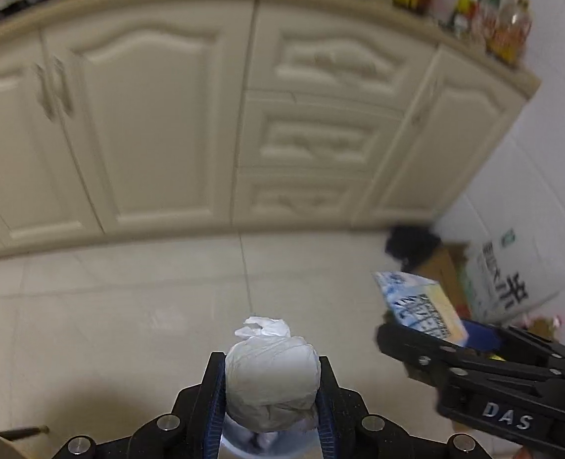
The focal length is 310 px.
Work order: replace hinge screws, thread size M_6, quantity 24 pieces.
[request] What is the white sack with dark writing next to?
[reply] The white sack is next to a cardboard box.
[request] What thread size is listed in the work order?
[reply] The listed thread size is M_6.
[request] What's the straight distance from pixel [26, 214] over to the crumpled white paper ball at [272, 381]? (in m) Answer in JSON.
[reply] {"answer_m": 0.736}
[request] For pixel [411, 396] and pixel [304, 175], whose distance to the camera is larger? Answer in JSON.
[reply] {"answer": "pixel [411, 396]"}
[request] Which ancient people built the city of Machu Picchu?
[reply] The Inca built Machu Picchu.
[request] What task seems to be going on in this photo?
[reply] Picking up trash
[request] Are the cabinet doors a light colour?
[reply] Yes, they are cream.
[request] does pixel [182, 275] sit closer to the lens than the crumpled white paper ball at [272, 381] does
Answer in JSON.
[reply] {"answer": false}
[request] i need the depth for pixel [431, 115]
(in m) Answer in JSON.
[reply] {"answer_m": 0.508}
